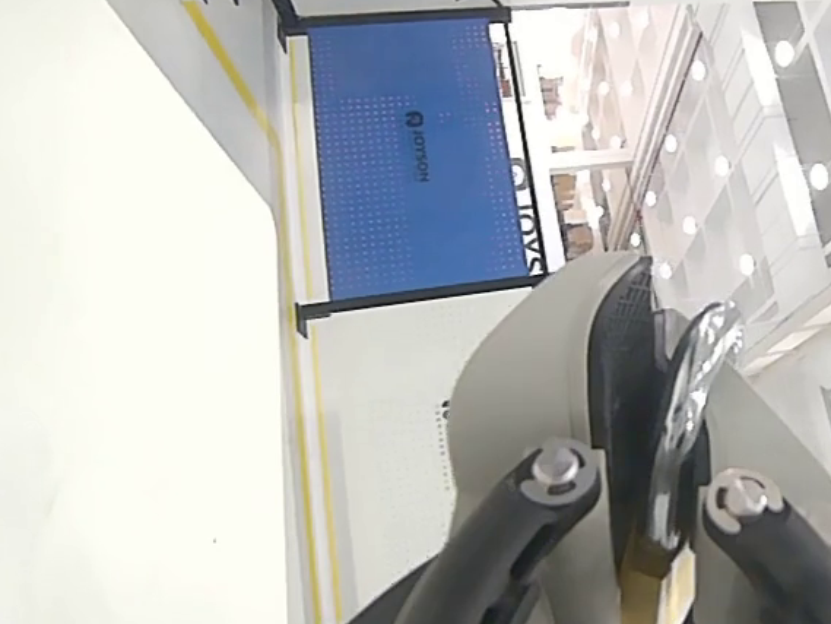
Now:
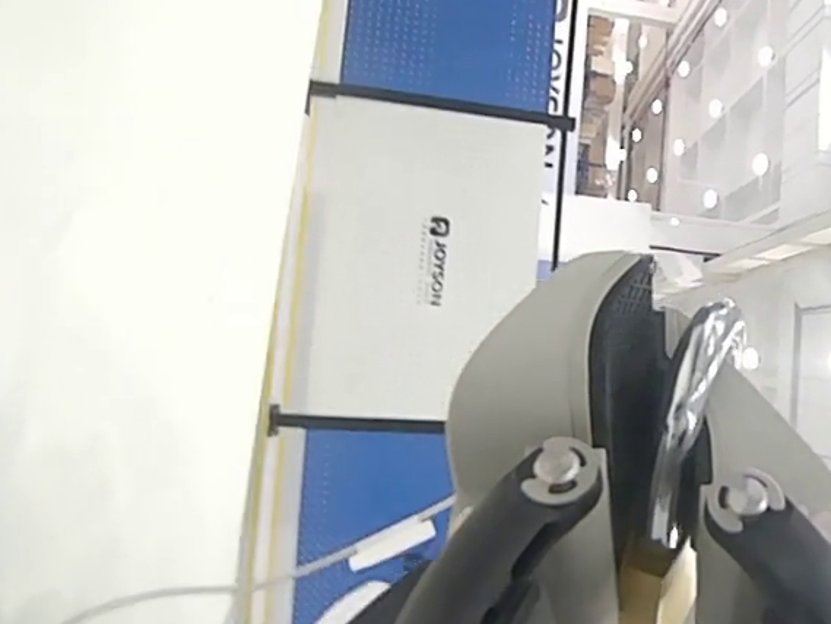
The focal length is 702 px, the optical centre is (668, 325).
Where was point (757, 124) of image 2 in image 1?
[733, 229]
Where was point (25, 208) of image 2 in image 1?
[10, 488]
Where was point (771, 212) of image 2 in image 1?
[770, 306]
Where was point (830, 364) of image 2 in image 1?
out of view
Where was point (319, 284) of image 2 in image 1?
[350, 495]
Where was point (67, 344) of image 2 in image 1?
[72, 608]
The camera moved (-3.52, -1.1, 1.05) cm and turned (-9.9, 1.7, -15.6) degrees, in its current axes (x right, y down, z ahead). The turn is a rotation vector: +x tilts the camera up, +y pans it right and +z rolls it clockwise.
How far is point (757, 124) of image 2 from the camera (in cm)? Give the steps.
Match in image 1: (733, 229)
Lens distortion: small
Corrected for the turn = (733, 229) rotated by (9.9, -1.7, 15.6) degrees = (755, 122)
Shift in x = 755 - 757 = -2 px, too small to triangulate
Estimated depth ≈ 651.1 cm
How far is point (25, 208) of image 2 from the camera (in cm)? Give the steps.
Match in image 1: (10, 488)
Lens distortion: too large to triangulate
Estimated depth ≈ 26.0 cm
